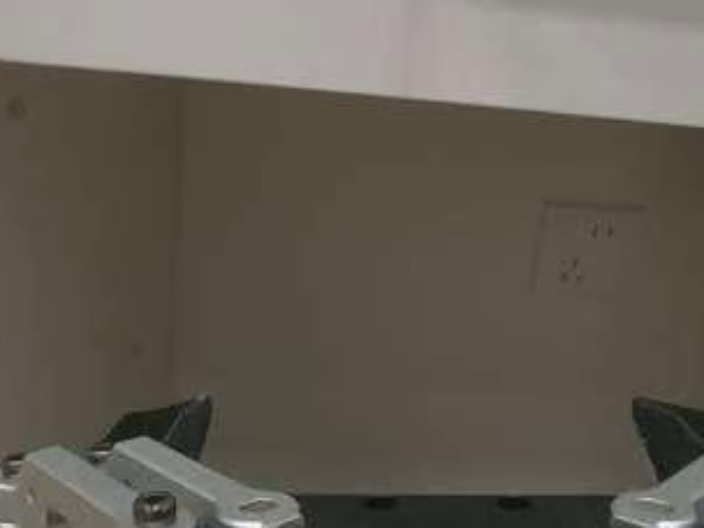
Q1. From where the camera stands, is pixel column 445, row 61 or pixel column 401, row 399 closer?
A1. pixel column 445, row 61

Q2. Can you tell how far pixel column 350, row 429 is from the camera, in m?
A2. 0.822

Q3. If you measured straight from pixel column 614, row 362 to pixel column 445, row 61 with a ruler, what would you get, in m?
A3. 0.631

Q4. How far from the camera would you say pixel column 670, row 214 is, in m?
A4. 0.766

